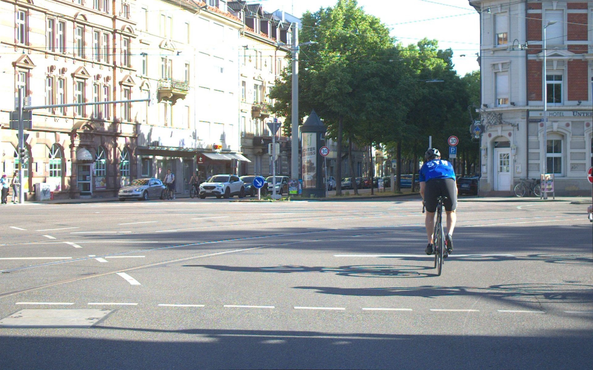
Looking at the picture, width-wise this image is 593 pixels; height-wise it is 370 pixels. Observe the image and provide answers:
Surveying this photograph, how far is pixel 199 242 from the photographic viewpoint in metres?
19.5

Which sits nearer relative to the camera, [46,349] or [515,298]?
[46,349]

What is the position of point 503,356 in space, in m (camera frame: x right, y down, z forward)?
(1.67, 1.39, 8.44)

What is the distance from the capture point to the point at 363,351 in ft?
28.1

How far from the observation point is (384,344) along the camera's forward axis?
8.88m

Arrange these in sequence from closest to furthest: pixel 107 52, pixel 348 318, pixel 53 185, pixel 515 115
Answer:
pixel 348 318 → pixel 515 115 → pixel 53 185 → pixel 107 52

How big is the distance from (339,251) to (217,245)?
2283 mm

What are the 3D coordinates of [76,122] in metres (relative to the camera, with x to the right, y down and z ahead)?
(-13.86, -3.71, 67.16)

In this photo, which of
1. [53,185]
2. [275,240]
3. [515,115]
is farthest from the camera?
[53,185]

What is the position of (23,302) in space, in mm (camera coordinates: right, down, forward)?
(-2803, 1251, 10953)

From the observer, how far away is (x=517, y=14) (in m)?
58.4

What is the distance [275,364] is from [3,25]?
178 feet

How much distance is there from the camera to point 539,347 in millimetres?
8922

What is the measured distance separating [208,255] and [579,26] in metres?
45.0

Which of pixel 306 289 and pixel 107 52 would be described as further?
pixel 107 52

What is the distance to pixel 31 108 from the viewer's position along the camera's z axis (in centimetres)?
5806

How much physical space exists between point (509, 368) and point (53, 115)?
58578 mm

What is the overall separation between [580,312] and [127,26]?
6539cm

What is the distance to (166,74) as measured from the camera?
79996mm

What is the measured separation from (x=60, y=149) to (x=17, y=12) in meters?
9.32

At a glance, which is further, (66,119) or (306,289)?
(66,119)

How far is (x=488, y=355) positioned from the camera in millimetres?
8469

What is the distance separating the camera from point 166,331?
931cm
